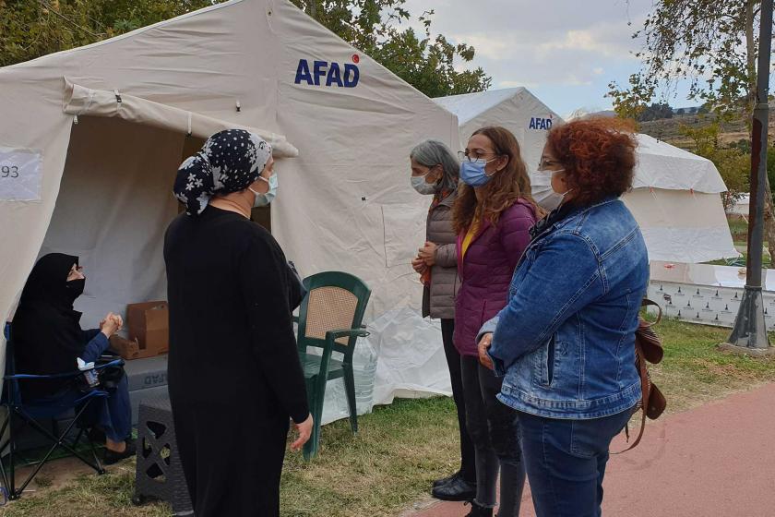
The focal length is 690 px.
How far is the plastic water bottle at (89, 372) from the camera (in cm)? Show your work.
Endpoints: (80, 357), (92, 387)
True size ≈ 19.5 cm
Size in pixels = √((92 − 80)² + (387 − 357)²) = 32 px
Distance = focal length × true size ÷ size in pixels = 690 × 19.5 ÷ 32 = 420.5 cm
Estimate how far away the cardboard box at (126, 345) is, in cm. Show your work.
Endpoints: (109, 340), (139, 354)
True size ≈ 27.6 cm
Size in pixels = √((139 − 109)² + (354 − 340)²) = 33 px
Distance = focal length × true size ÷ size in pixels = 690 × 27.6 ÷ 33 = 577.1 cm
